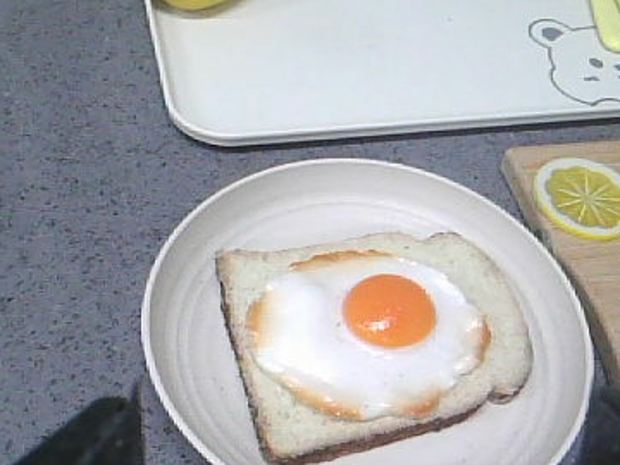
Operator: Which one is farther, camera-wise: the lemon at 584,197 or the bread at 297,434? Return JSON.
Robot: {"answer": "lemon"}
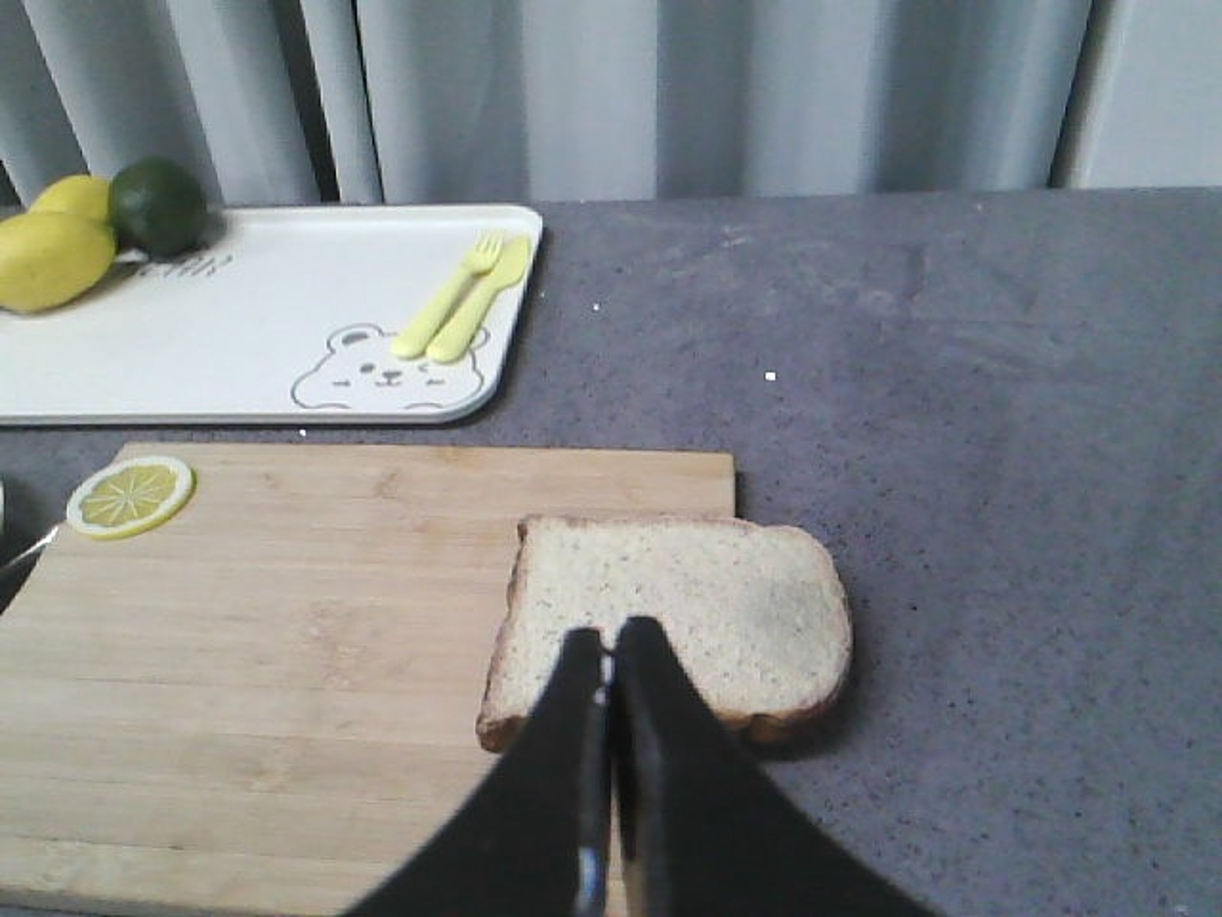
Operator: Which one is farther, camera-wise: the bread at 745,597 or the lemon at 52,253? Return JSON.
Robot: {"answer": "lemon"}
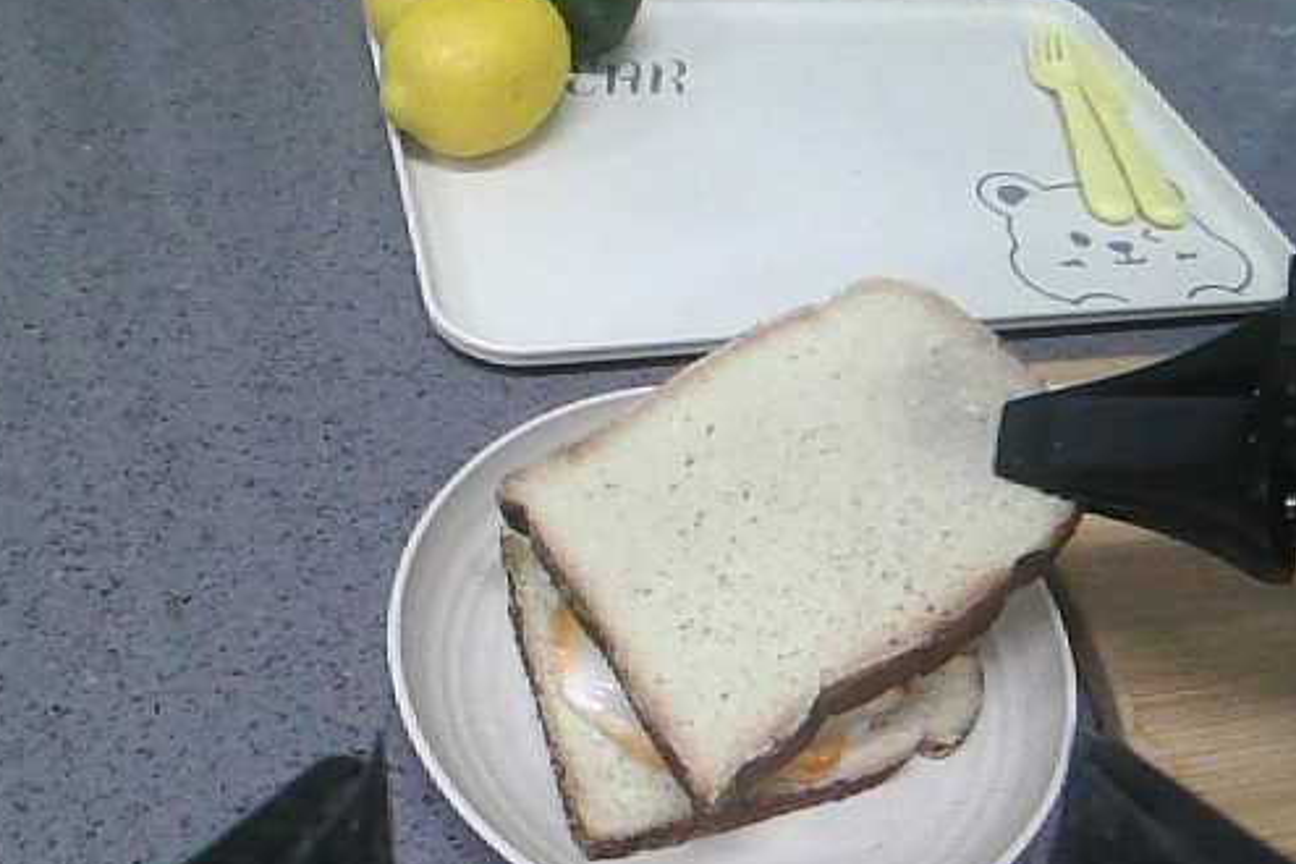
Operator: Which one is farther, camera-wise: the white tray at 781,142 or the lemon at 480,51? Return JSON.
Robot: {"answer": "white tray"}
